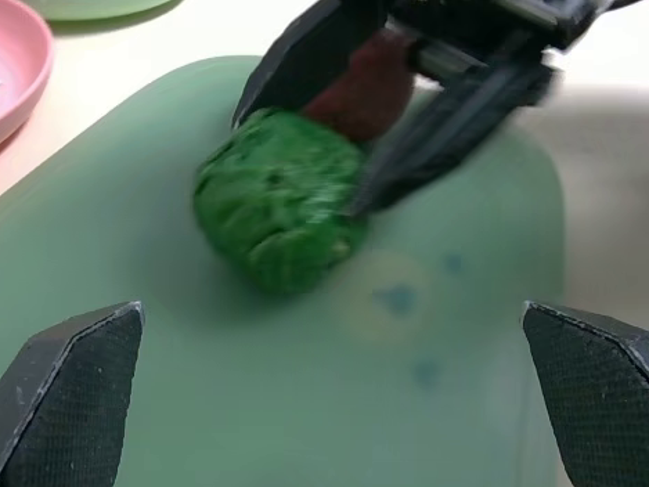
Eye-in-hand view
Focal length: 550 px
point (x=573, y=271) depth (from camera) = 21.8 cm.
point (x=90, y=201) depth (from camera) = 21.3 cm.
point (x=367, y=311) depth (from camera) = 18.8 cm.
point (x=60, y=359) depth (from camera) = 6.8 cm.
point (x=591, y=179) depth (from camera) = 26.9 cm.
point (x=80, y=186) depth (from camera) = 21.9 cm.
